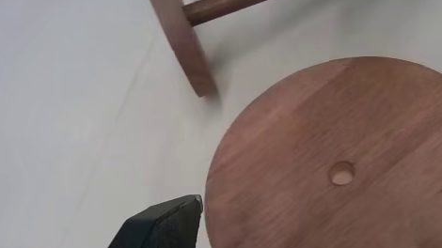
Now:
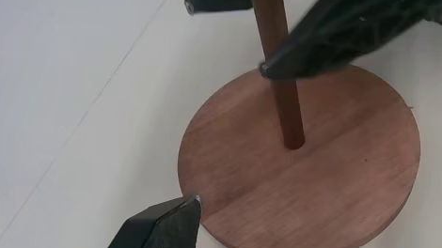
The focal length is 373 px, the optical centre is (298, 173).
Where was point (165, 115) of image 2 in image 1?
[184, 148]
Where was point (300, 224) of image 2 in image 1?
out of view
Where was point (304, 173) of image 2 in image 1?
[360, 217]
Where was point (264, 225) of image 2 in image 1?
out of view
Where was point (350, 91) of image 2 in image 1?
[404, 97]
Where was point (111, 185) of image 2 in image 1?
hidden
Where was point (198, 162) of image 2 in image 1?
[228, 210]
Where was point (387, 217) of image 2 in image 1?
out of view
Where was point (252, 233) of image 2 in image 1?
out of view
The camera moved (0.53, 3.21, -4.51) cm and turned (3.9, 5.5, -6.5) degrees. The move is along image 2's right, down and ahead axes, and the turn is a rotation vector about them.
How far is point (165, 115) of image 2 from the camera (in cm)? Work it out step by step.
In image 1: (184, 148)
Lens distortion: small
Corrected for the turn = (184, 148) rotated by (-3.9, -5.5, 6.5) degrees = (146, 158)
Parallax in y = 158 - 115 = 43 px
Pixels from centre = 158 - 173 = -15 px
Depth = (focal length * move down - pixels from centre * move ahead) / parallax = (373 * 3.21 - (-15) * (-4.51)) / 43 = (1197.33 - 67.65) / 43 = 1129.68 / 43 = 26.3 cm
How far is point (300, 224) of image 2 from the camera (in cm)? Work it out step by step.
In image 1: out of view, so can't triangulate
Depth by eye ≈ 19.1 cm
